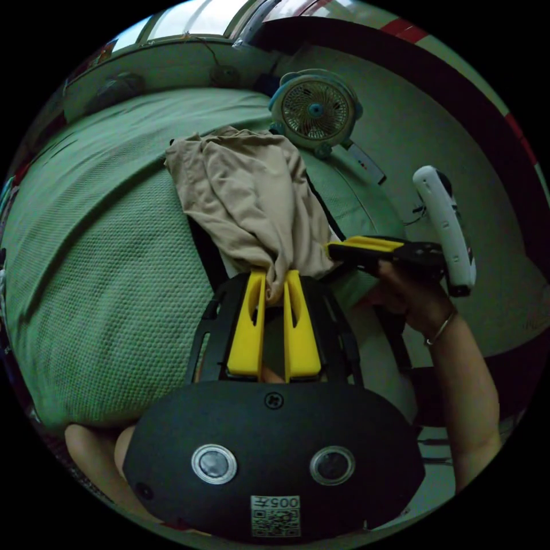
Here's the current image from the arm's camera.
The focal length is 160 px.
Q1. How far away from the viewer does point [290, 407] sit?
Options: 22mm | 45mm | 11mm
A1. 45mm

